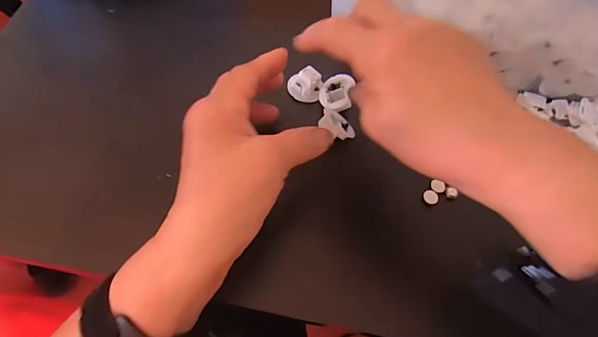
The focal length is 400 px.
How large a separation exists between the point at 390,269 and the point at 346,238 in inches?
1.90

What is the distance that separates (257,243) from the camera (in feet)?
1.195

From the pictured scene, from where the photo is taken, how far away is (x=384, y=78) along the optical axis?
20.6cm

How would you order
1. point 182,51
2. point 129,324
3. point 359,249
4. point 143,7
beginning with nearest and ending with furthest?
point 129,324, point 359,249, point 143,7, point 182,51

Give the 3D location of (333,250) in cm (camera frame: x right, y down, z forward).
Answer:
(3.2, 7.7, 37.7)

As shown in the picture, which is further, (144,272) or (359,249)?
(359,249)

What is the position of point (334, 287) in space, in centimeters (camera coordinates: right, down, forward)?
(3.2, 10.6, 36.1)

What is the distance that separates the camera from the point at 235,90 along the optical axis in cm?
24.1

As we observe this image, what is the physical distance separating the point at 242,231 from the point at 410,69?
122 mm

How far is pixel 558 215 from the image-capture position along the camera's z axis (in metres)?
0.182

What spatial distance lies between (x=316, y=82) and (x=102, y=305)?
0.231m

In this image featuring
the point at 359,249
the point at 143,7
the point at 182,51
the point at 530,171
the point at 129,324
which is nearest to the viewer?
the point at 530,171

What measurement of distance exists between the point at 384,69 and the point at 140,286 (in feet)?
0.563

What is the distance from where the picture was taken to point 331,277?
0.366m

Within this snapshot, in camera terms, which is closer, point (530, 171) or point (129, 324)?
point (530, 171)

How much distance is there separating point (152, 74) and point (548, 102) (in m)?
0.440

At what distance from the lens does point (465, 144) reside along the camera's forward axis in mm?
195

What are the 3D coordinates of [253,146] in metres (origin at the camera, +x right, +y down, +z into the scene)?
(-0.026, -0.012, 0.225)

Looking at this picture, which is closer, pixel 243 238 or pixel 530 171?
pixel 530 171

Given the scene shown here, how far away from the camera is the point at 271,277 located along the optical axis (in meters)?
0.356

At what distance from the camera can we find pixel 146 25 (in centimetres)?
46.6

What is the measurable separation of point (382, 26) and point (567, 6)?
0.682 feet

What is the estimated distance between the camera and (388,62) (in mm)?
204
